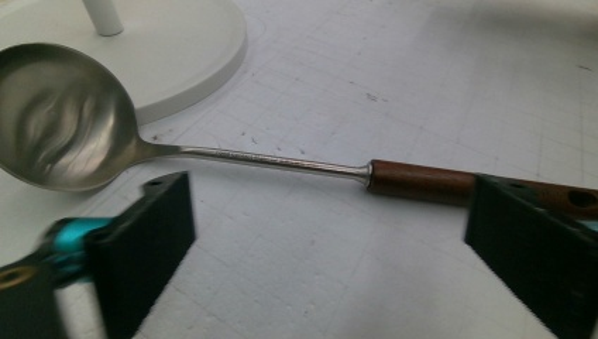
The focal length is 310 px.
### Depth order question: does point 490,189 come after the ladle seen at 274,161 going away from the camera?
no

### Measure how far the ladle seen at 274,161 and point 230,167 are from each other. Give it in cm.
2.5

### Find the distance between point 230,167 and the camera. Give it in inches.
6.8

